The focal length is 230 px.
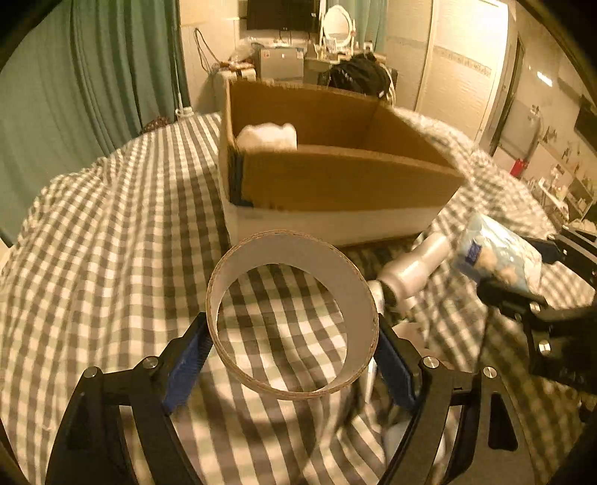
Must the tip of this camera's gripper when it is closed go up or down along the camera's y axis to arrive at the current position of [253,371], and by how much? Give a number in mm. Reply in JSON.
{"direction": "down", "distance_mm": 40}

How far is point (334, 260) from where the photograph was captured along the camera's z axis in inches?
4.95

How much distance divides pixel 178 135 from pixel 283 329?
40.0cm

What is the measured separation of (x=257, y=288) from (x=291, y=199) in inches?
3.15

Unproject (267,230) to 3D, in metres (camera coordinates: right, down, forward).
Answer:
(-0.015, -0.017, 0.156)

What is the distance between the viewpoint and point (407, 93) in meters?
1.909

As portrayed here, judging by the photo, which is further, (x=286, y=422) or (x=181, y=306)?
(x=181, y=306)

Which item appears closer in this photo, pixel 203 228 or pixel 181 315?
pixel 181 315

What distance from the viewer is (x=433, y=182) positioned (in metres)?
0.161

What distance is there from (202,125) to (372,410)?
1.661 ft

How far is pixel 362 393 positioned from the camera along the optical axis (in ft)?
0.473

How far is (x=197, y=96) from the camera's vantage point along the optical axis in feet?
5.146

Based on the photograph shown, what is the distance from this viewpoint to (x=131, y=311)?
0.139m

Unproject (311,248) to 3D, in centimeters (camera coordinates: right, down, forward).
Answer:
(1.2, -0.4, 12.9)

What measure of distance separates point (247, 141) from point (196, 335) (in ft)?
0.642

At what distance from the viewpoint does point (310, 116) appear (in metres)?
0.266

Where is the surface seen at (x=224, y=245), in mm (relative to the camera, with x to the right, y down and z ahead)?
(-60, -9, 204)

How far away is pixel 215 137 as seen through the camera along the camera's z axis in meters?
0.345

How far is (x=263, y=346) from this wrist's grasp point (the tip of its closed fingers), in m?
0.037

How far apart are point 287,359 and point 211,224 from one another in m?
0.147

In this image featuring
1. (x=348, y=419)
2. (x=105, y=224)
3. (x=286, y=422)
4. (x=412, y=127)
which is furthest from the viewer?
(x=412, y=127)

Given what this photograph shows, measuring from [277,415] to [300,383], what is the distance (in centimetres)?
2.7

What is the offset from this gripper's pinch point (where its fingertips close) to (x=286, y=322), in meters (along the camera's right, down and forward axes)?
(-0.002, 0.016, 0.036)

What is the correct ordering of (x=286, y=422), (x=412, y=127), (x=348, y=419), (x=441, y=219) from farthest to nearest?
(x=441, y=219) > (x=412, y=127) > (x=348, y=419) > (x=286, y=422)

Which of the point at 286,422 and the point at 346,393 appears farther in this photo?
the point at 346,393

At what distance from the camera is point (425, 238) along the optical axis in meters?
0.220

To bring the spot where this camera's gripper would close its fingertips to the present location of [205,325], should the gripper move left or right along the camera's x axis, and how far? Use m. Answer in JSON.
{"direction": "left", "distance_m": 0.038}
